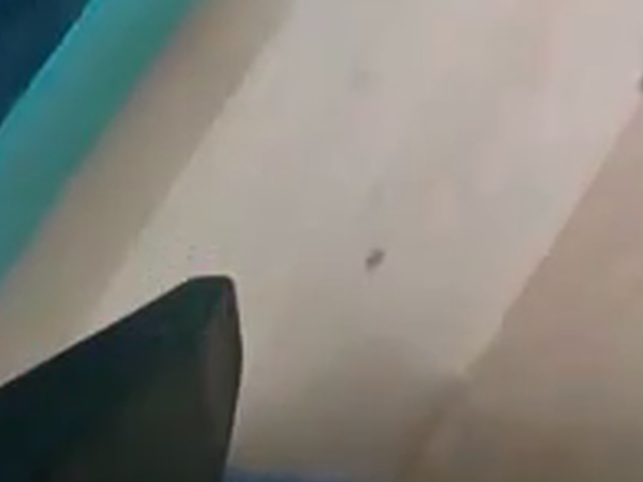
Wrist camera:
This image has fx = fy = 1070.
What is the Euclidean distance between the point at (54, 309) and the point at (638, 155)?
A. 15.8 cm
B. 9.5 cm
A. 15.8 cm
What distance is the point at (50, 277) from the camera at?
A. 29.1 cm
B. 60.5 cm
A. 29.1 cm
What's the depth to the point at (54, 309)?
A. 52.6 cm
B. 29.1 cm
B. 29.1 cm
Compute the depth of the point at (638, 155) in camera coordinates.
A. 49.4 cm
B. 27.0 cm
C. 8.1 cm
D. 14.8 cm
B. 27.0 cm
